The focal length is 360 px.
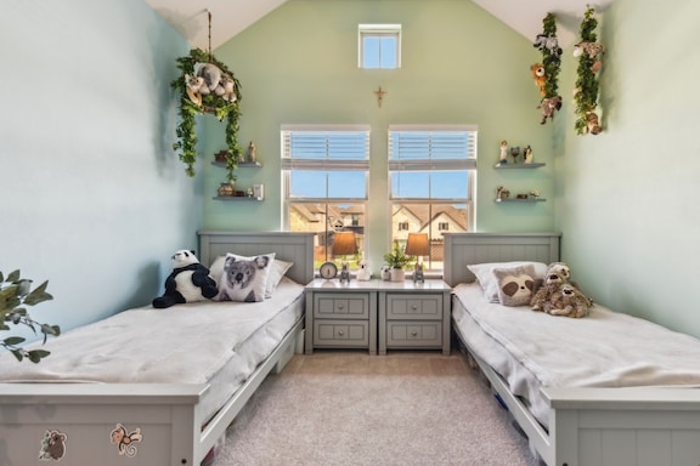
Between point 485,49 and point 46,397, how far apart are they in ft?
13.2

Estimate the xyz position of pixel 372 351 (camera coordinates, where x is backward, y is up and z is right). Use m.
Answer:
(-3.13, -1.02, 0.20)

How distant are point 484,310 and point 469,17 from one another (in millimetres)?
2843

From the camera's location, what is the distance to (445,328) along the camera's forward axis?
310cm

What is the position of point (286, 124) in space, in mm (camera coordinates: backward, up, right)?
(-3611, 1100, -638)

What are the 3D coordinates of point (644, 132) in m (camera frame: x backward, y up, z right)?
(-2.28, 0.66, 1.93)

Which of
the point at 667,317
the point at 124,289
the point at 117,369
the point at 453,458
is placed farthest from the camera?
the point at 124,289

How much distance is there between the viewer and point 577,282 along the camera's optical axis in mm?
3135

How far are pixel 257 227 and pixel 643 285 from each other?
3223 mm

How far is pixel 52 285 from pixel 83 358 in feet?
2.34

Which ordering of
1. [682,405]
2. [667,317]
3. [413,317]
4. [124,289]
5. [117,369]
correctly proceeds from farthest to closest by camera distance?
[413,317], [124,289], [667,317], [117,369], [682,405]

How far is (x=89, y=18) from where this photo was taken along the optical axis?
7.24ft

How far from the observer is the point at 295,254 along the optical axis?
3.57 metres

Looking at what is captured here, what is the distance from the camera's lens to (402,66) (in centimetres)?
353

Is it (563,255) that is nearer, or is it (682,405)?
(682,405)

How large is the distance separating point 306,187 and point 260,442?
239 centimetres

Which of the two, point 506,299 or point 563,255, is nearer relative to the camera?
point 506,299

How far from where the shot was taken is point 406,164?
11.8ft

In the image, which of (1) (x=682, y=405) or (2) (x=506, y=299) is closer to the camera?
(1) (x=682, y=405)

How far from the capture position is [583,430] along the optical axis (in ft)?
3.98

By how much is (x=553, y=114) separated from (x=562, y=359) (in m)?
2.44

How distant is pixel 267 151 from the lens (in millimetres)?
3648

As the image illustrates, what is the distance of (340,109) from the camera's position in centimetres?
359
